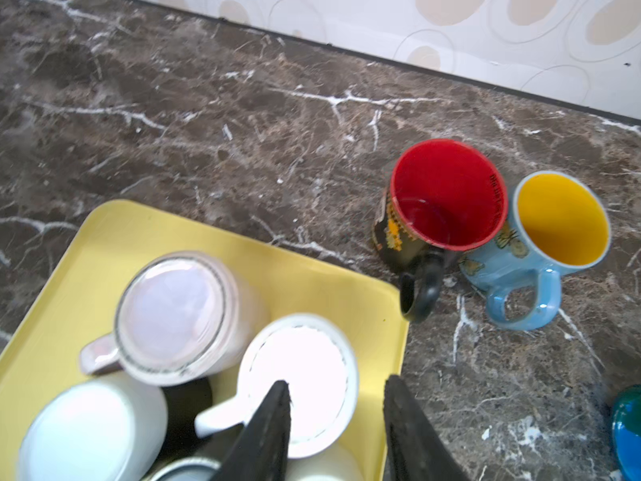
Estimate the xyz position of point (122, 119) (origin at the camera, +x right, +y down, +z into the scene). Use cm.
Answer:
(-27.1, -15.7, 38.9)

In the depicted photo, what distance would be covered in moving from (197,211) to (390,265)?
0.24 metres

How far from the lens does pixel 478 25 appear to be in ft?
1.26

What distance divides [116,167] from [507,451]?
1.787 ft

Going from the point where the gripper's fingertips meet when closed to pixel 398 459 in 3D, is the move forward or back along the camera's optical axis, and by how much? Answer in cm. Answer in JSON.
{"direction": "back", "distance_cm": 1.7}

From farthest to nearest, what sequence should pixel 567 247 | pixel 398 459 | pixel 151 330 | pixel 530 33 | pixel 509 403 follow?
pixel 530 33, pixel 509 403, pixel 567 247, pixel 151 330, pixel 398 459

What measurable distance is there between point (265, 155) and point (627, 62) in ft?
1.78

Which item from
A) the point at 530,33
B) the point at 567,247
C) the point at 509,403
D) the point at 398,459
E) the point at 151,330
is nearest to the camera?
the point at 398,459

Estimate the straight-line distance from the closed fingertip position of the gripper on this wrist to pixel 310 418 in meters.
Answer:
0.12

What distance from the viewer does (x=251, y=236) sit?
1.096ft

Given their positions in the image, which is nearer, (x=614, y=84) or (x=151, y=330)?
(x=151, y=330)

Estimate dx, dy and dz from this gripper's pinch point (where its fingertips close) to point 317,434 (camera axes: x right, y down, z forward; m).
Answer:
(-0.007, 0.078, 0.096)

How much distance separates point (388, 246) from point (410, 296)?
55 mm

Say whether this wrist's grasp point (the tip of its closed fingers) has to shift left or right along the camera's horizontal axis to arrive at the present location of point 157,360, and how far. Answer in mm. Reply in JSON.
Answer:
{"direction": "left", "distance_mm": 108}

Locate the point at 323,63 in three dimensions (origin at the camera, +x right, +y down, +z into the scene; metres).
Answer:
(0.006, -0.265, 0.427)

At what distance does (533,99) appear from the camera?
0.41 metres

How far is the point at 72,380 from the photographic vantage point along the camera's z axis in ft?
0.93

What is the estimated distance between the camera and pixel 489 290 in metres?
0.29

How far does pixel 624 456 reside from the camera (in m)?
0.24

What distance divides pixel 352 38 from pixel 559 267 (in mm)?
443

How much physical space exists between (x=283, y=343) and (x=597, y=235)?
279 millimetres

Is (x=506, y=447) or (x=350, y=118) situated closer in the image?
(x=506, y=447)

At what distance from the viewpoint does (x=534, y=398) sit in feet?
0.90

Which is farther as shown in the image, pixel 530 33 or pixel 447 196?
pixel 530 33

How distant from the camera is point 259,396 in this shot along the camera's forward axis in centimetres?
19.7

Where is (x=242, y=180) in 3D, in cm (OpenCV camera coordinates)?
(-10.0, -7.4, 35.9)

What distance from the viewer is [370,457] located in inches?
10.10
